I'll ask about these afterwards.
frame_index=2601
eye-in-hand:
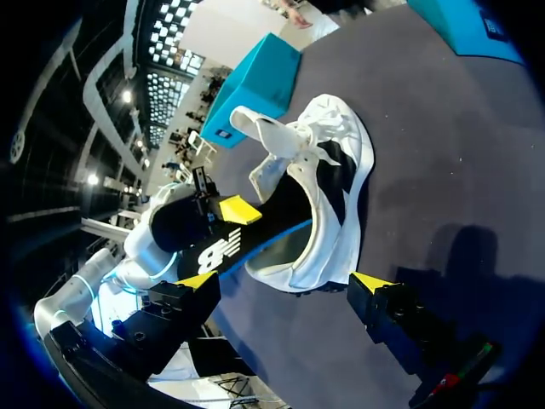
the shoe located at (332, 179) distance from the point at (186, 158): 6.103 meters.
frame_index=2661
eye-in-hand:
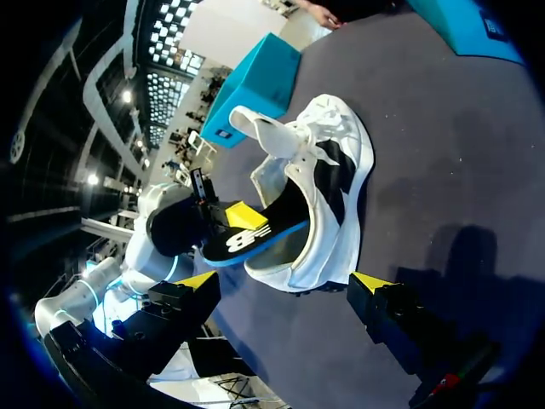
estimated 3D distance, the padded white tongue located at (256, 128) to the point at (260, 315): 0.339 meters.
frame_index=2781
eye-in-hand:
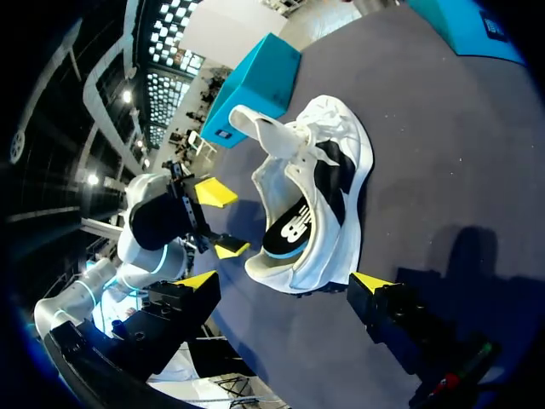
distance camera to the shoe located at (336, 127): 0.196 meters.
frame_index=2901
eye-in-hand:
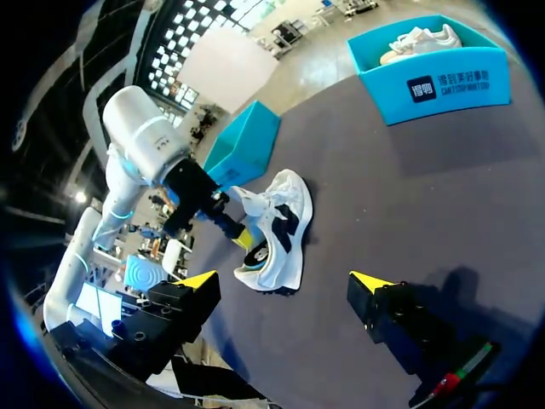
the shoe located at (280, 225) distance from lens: 0.338 meters.
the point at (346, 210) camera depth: 0.328 meters.
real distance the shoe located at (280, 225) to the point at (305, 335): 0.221 meters.
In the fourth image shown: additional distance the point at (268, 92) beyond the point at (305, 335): 3.823 meters.
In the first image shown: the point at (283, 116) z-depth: 0.416 meters.
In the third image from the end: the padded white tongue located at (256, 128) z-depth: 0.139 meters.
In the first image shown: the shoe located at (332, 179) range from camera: 0.181 meters.
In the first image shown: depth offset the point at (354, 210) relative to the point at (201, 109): -5.022 meters.
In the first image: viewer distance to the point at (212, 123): 0.496 meters.
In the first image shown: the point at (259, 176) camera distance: 0.198 meters.
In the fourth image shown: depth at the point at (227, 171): 0.630 meters.
